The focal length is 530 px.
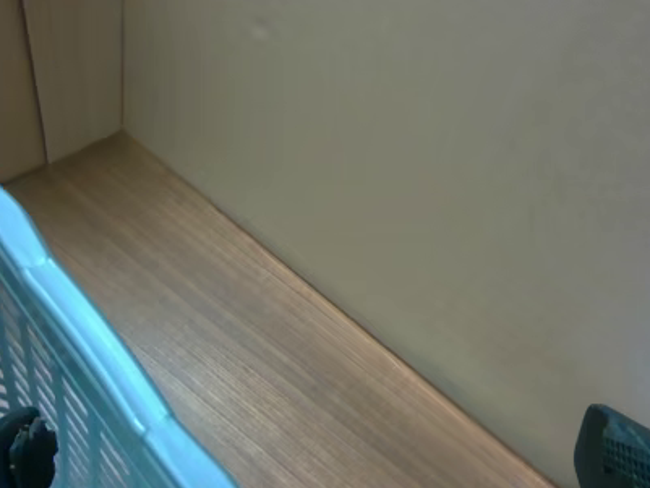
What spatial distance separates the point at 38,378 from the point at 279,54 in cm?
34.1

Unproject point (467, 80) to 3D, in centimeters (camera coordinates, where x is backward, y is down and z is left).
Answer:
(-39.9, -12.3, -10.7)

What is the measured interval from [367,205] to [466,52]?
182 mm

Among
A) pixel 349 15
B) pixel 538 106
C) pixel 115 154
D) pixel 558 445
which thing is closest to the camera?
pixel 538 106

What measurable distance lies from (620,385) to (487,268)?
152mm

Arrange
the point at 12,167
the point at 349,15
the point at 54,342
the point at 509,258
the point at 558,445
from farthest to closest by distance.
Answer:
the point at 12,167
the point at 558,445
the point at 509,258
the point at 349,15
the point at 54,342

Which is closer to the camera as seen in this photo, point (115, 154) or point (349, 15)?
point (349, 15)

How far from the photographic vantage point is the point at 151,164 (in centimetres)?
69.1

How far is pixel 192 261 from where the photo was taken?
2.007ft

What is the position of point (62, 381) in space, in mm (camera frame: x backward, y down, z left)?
(-258, 69, 131)

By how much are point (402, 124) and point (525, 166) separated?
10.8 cm

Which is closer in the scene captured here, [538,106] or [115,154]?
[538,106]

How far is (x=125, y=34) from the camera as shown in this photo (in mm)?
603

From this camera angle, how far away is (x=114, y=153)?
2.250 ft

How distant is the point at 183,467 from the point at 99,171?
0.541 m

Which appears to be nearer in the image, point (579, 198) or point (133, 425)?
point (133, 425)

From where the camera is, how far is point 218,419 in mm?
505

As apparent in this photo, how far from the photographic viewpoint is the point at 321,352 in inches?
22.94

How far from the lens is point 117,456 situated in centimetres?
24.0

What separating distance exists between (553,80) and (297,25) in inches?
8.70

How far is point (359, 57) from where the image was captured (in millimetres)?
443

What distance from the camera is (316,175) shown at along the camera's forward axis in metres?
0.546

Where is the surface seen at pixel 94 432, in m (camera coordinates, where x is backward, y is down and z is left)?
(-0.251, 0.091, 0.112)
